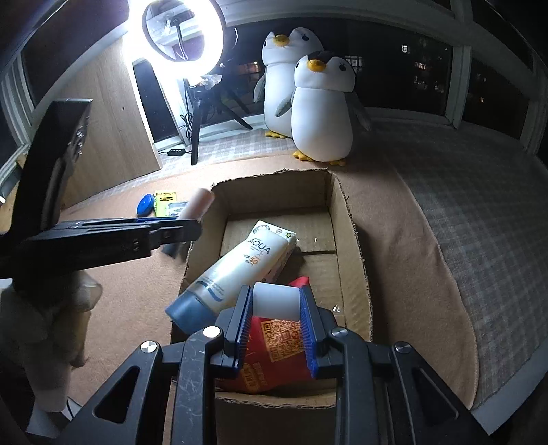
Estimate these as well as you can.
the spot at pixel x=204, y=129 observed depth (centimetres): 54
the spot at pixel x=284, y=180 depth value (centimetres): 28
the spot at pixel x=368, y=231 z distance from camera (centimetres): 27
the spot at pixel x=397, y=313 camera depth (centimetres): 20
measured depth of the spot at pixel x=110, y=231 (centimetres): 8
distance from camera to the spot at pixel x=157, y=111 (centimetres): 47
